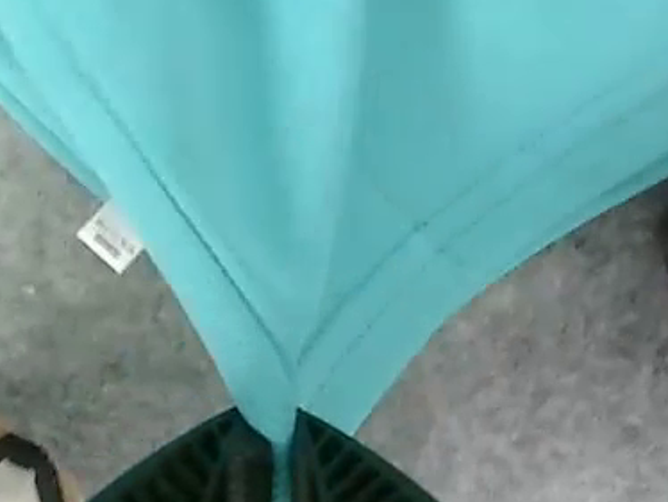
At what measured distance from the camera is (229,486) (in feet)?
0.376

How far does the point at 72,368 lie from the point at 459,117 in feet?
0.404

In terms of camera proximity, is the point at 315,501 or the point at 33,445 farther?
the point at 33,445

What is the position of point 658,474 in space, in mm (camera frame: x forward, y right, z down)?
(228, 93, 64)

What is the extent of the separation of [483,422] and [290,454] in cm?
10.9

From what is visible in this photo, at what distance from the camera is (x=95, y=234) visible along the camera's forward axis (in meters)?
0.204

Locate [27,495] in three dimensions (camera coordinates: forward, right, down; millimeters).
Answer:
(214, -82, 66)

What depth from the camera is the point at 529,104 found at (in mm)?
176

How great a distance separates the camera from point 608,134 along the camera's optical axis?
17.6cm

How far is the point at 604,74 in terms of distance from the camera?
0.173 metres

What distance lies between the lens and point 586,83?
174mm

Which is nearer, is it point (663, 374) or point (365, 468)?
point (365, 468)

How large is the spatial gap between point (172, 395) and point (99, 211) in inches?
2.17

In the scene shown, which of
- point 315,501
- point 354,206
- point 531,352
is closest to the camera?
point 315,501

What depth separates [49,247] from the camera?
20.5cm

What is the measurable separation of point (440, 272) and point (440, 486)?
8.0 cm

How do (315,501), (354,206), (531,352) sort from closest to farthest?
(315,501)
(354,206)
(531,352)

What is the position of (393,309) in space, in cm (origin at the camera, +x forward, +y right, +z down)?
(18.0, 1.3, 1.3)

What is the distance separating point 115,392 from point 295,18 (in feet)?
0.381

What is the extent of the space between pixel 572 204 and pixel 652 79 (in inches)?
1.19

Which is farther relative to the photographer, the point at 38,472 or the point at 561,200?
the point at 38,472

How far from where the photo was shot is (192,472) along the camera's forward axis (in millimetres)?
112

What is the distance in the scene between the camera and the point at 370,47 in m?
0.171
